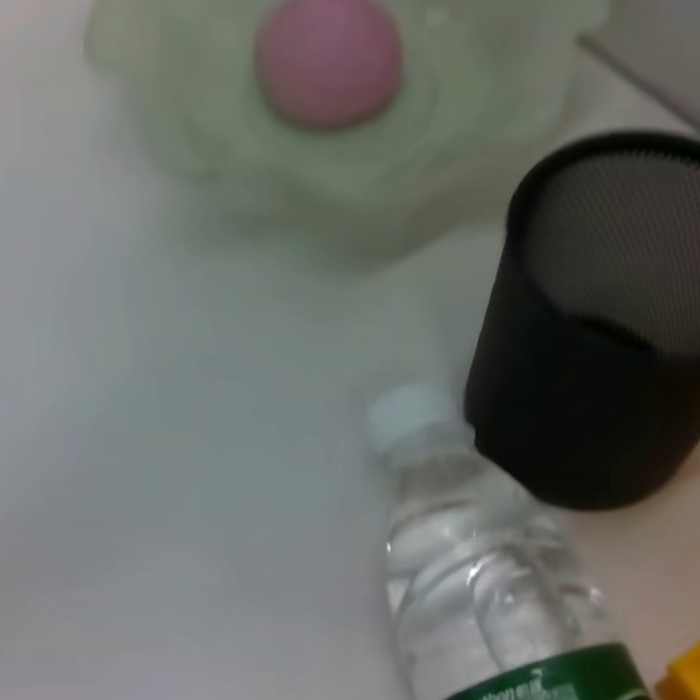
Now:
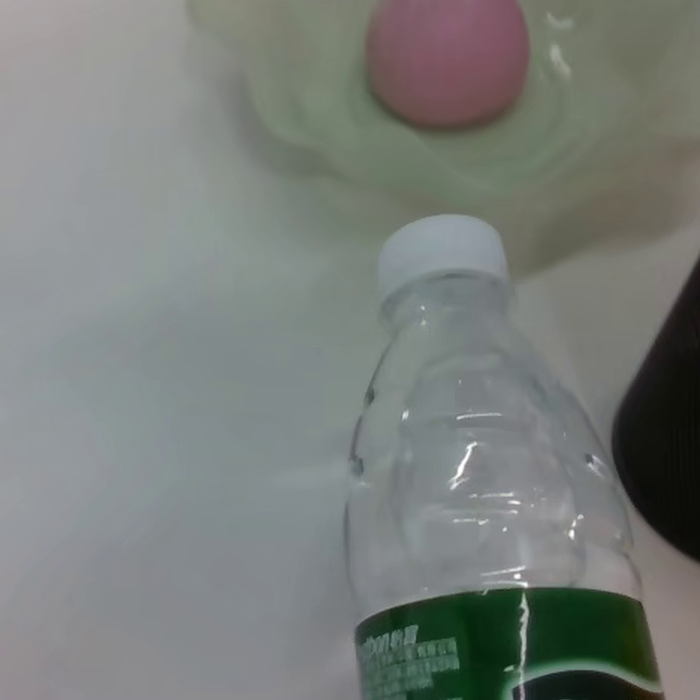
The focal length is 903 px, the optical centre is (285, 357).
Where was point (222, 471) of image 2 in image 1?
[134, 456]
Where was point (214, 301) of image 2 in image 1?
[125, 304]
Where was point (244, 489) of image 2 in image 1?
[154, 470]
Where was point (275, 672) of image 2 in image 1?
[182, 620]
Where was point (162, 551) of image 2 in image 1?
[85, 528]
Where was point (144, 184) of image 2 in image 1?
[59, 199]
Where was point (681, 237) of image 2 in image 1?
hidden
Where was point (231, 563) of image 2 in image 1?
[143, 533]
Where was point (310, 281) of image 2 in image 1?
[209, 280]
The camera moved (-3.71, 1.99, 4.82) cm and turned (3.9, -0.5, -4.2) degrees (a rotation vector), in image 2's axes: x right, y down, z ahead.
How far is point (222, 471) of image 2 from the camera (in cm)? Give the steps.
In image 1: (134, 456)
Lens distortion: small
With the camera's turn undone = (134, 456) rotated by (-3.9, 0.5, 4.2) degrees = (132, 507)
Disparity in x = 132 - 222 = -90 px
Pixels from centre = 132 - 285 = -153 px
Depth = (focal length * move right - pixels from centre * move ahead) / disparity = (903 * (-3.71) - (-153) * 4.82) / (-90) = (-3350.13 - (-737.46)) / (-90) = -2612.67 / (-90) = 29.0 cm
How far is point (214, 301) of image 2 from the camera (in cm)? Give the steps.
In image 1: (125, 304)
Lens distortion: small
With the camera's turn undone = (125, 304) rotated by (-3.9, 0.5, 4.2) degrees = (135, 354)
Disparity in x = 135 - 214 = -79 px
Pixels from centre = 135 - 285 = -150 px
Depth = (focal length * move right - pixels from centre * move ahead) / disparity = (903 * (-3.71) - (-150) * 4.82) / (-79) = (-3350.13 - (-723)) / (-79) = -2627.13 / (-79) = 33.3 cm
